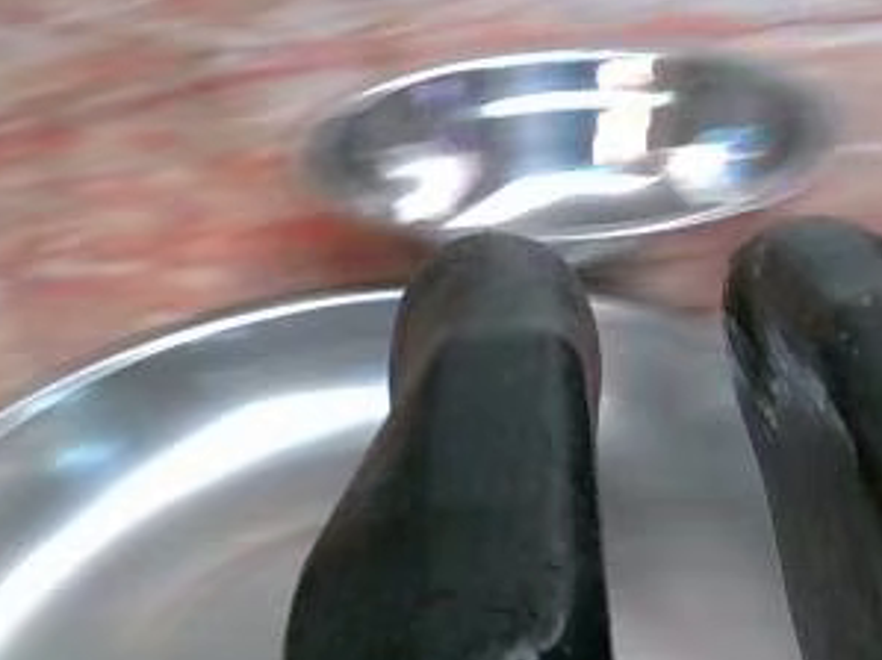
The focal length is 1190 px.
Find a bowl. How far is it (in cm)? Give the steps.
Location: (582, 148)
Endpoints: (308, 156), (824, 156)
Span in the image = 824 − 308 = 516 px
True span ≈ 14.2 cm
Depth = focal length × true span / span in the image = 1190 × 14.2 / 516 = 32.7 cm
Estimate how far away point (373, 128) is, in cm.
34.8
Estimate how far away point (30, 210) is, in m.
0.431
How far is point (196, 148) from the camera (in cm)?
48.7
